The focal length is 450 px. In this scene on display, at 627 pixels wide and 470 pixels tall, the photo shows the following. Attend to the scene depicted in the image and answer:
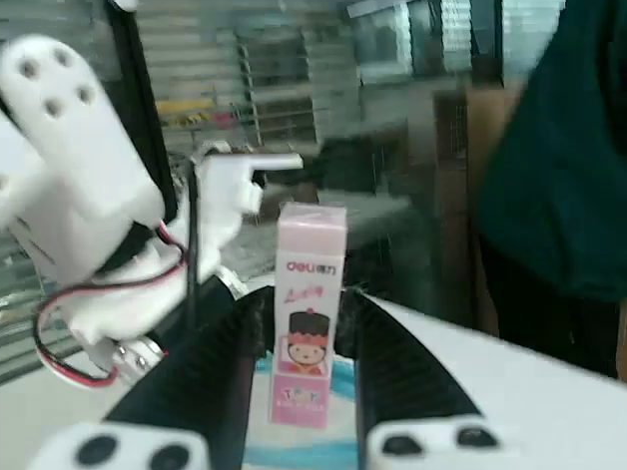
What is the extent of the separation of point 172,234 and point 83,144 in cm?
5.7

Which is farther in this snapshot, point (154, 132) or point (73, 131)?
point (154, 132)

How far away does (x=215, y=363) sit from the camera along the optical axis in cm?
9.9

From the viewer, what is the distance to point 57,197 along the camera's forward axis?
0.415 ft

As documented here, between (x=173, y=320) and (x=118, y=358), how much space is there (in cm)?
2.7

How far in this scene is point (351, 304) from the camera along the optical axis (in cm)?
12.4

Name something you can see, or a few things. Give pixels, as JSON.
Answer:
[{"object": "eraser", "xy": [311, 253]}]

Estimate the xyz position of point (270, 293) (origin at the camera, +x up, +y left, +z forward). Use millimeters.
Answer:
(-17, 12, 128)

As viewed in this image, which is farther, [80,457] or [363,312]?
[363,312]

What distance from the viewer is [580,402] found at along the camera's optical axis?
1.345ft

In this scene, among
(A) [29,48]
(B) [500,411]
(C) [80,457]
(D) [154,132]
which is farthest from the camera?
(D) [154,132]

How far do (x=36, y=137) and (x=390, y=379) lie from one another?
0.361 ft

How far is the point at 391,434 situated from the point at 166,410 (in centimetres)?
4.1

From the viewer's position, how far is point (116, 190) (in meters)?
0.134

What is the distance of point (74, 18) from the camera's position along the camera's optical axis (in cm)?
60.5

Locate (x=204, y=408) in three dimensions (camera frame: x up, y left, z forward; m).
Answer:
(-0.033, 0.021, 0.086)

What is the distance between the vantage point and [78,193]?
126 mm

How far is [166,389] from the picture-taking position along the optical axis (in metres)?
0.091
